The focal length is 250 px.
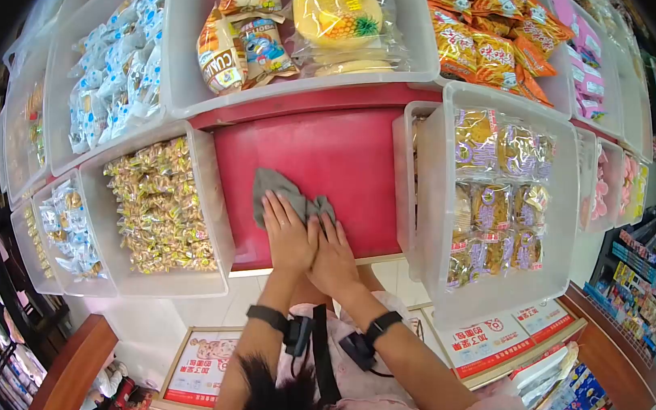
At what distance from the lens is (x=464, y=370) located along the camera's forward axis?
85.3 cm

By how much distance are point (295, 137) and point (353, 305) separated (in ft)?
1.027

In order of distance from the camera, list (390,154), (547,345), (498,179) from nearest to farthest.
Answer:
(498,179) < (390,154) < (547,345)

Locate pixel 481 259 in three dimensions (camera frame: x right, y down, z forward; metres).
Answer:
(0.232, 0.076, 0.316)

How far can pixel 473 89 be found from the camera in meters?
0.233

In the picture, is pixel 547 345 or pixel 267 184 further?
pixel 547 345

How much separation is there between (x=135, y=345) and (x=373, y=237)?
2340mm

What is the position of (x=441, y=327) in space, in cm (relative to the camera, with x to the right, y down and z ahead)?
(64.0, 67.4, 116.4)

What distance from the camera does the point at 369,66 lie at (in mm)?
268

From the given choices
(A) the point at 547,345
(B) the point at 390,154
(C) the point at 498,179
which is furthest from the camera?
(A) the point at 547,345

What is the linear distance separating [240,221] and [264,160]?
0.450ft

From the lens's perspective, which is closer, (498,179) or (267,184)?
(498,179)

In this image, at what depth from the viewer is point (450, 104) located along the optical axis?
0.768ft

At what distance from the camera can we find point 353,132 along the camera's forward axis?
17.65 inches

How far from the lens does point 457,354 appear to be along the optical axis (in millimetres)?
953

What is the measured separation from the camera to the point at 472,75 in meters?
0.270

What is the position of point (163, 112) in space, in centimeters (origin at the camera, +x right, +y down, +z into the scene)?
(-18.1, -10.8, 21.7)

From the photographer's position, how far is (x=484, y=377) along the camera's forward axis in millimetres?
751

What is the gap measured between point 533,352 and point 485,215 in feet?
3.884

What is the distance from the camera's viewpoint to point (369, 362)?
33.1 centimetres

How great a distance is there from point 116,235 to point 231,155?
1.044 feet

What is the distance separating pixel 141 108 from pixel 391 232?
1.638 feet
